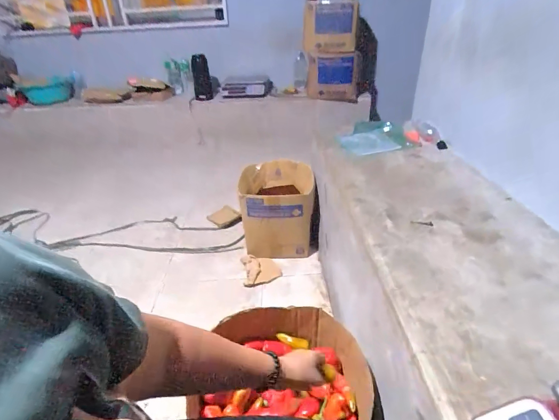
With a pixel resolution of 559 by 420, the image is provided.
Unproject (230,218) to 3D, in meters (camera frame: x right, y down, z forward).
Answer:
(-0.261, 0.046, 1.804)

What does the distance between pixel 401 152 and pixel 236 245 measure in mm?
803

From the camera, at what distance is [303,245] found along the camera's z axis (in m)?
1.481

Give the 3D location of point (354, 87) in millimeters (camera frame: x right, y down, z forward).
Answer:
(608, -985, 2749)

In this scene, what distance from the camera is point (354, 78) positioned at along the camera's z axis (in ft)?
8.657

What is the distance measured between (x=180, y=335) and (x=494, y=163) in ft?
5.770

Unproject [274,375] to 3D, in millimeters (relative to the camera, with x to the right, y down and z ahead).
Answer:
(-6, 236, 487)

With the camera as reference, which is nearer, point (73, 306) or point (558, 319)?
point (73, 306)

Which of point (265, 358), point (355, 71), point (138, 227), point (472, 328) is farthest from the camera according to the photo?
point (355, 71)

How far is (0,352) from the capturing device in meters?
0.156

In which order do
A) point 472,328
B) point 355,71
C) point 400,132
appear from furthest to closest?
point 355,71
point 400,132
point 472,328

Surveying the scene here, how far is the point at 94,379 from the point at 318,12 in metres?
2.660

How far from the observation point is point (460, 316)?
0.654 m

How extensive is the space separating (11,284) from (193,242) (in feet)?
4.890

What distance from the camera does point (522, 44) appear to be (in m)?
1.199

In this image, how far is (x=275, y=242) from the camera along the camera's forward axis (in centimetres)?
151.8

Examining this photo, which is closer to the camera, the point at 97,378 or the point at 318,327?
the point at 97,378

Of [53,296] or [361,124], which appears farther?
[361,124]

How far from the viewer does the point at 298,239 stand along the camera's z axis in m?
1.478

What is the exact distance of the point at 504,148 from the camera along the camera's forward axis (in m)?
1.602

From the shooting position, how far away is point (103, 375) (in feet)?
0.645

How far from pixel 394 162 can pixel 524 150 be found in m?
0.742

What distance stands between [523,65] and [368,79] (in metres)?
1.399
